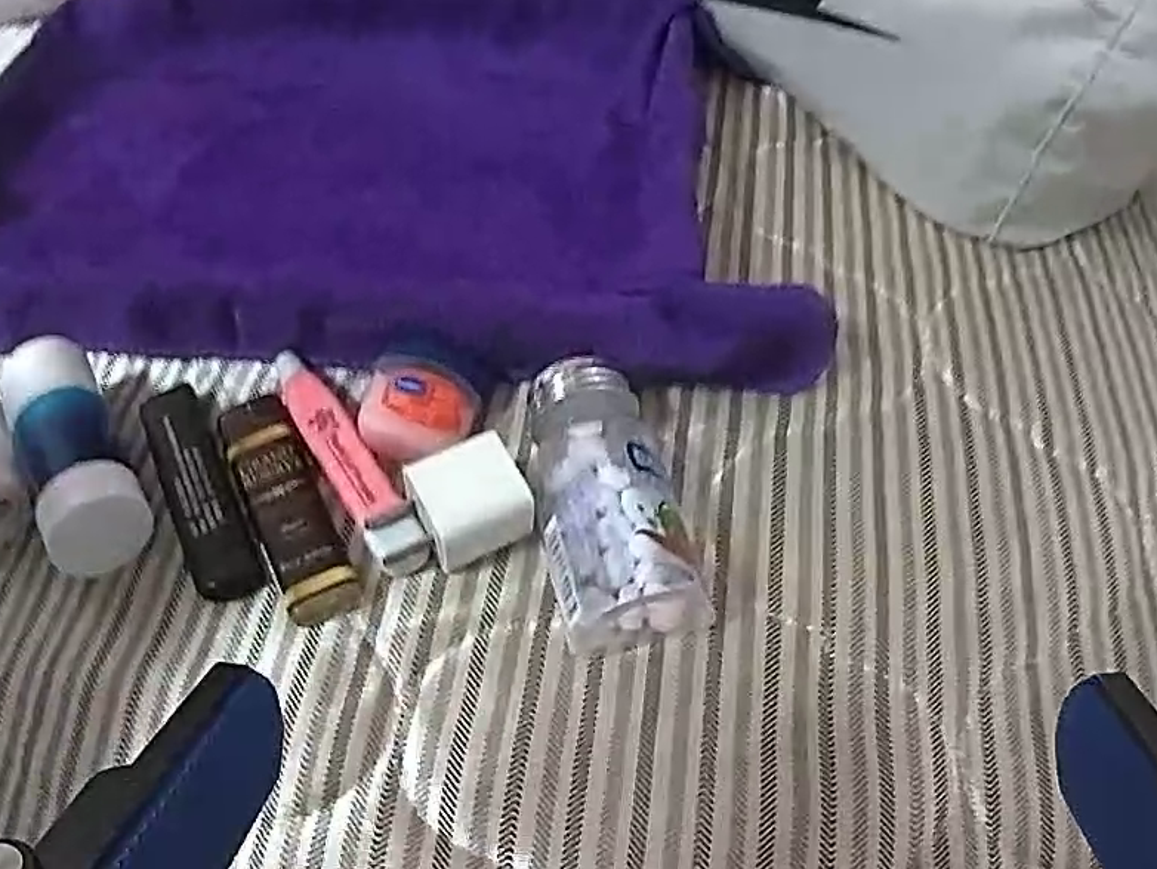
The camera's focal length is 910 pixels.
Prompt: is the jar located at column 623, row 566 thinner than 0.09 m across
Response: Yes

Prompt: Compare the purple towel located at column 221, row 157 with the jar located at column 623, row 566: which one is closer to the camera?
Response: jar

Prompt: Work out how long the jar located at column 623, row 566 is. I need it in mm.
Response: 82

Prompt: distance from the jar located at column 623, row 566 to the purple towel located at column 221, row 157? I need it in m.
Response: 0.257

